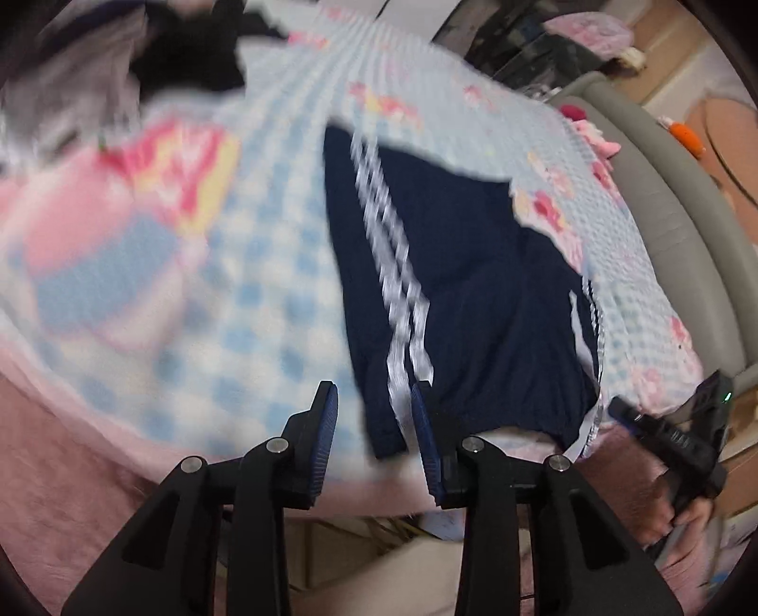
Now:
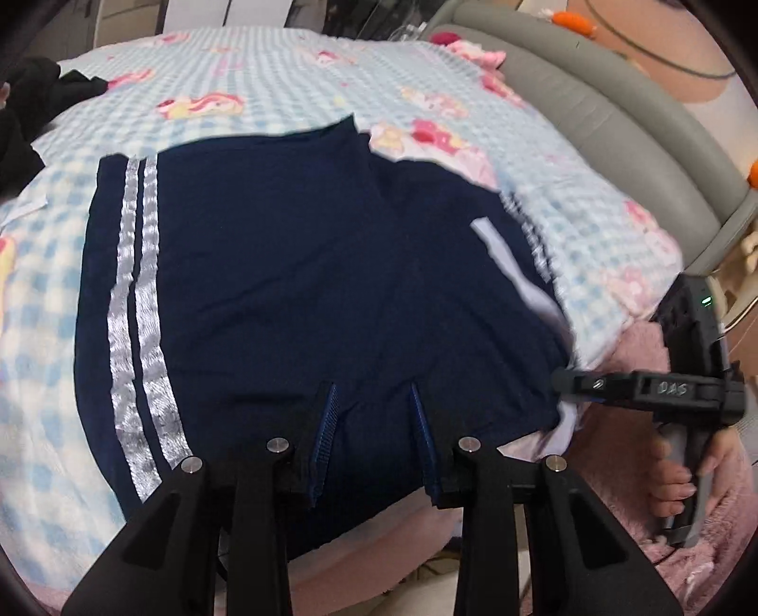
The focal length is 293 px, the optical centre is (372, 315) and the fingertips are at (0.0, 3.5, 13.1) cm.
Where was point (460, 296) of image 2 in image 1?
[549, 335]
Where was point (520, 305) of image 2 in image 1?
[576, 357]
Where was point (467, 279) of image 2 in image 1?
[554, 327]
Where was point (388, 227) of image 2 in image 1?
[520, 276]
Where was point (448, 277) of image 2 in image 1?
[545, 321]
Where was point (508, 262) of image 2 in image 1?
[577, 327]
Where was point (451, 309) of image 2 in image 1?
[543, 341]
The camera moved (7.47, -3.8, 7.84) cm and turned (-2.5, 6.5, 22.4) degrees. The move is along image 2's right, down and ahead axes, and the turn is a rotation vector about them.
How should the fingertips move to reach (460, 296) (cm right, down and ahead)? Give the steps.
Same point in image 1: (549, 335)
Lens distortion: too large to triangulate
Estimated depth ≈ 17.1 cm
Right of the camera ≈ 5.3 cm
Down from the camera ≈ -1.1 cm
From the fingertips = (right, down, depth) - fingertips = (5.3, -1.1, 17.1) - (0.0, 3.5, 13.1) = (5.3, -4.6, 4.0) cm
Between the fingers? no
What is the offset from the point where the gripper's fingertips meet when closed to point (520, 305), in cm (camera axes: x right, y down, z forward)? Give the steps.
Same point in image 1: (576, 357)
Lens distortion: too large to triangulate
Estimated depth ≈ 18.5 cm
Right of the camera ≈ 10.3 cm
Down from the camera ≈ -0.7 cm
From the fingertips = (right, down, depth) - fingertips = (10.3, -0.7, 18.5) - (0.0, 3.5, 13.1) = (10.3, -4.2, 5.4) cm
Between the fingers? no
